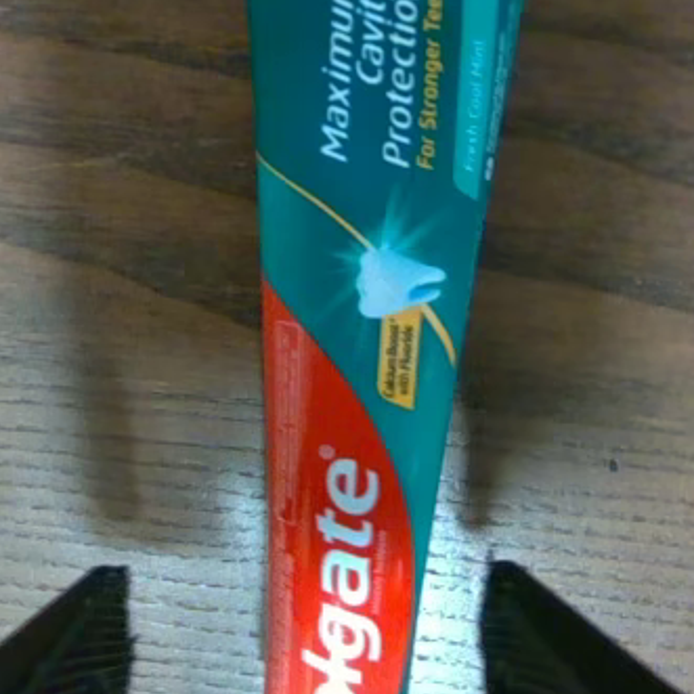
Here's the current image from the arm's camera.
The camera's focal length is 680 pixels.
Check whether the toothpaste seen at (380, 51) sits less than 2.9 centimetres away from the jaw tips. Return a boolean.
False
